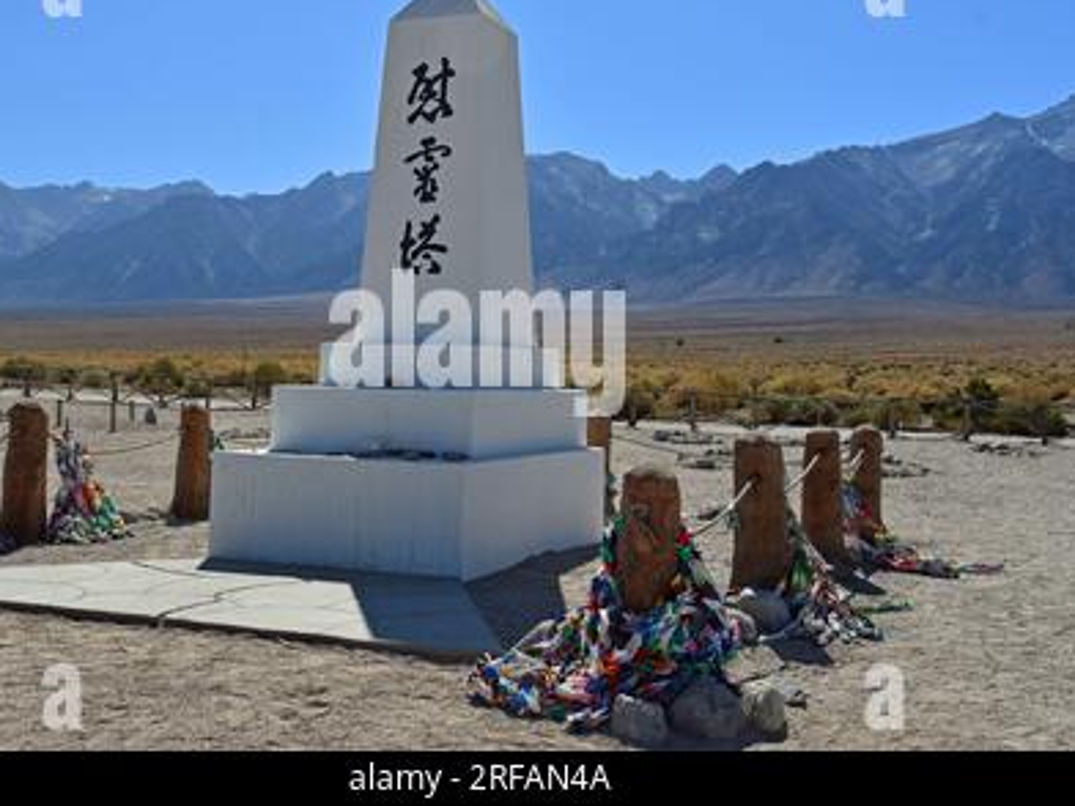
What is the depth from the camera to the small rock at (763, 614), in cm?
688.9
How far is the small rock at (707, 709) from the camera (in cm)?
498.8
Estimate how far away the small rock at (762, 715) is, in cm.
498.0
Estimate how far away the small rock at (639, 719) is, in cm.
492.2
